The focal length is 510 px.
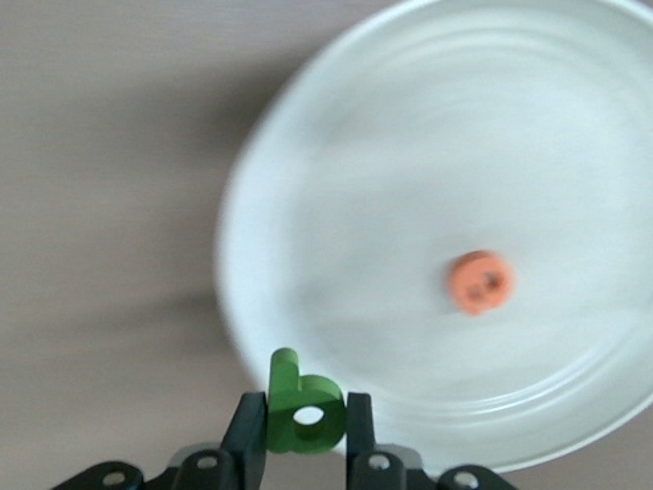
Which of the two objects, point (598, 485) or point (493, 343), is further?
point (598, 485)

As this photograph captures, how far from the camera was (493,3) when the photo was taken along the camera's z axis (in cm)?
16.4

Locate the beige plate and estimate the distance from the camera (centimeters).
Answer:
(576, 117), 19.1 centimeters

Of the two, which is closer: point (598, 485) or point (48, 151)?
point (48, 151)

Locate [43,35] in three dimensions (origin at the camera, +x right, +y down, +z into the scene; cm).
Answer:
(-9.9, -7.4, 18.0)

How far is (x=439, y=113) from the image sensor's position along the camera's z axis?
18.9cm

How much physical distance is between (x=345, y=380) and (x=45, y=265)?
13.4 centimetres

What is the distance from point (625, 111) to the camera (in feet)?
0.618

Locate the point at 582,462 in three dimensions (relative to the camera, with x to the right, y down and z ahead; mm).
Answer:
(131, 112, 259)

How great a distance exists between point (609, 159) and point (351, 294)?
11.6 centimetres

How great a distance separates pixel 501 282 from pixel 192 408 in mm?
150

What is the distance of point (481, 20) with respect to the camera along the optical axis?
0.171 metres

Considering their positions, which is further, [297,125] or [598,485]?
[598,485]

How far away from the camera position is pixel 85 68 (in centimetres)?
18.5

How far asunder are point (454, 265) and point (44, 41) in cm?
17.5

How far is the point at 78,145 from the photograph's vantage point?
0.639ft

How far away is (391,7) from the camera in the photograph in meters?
0.179

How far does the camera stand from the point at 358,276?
212 millimetres
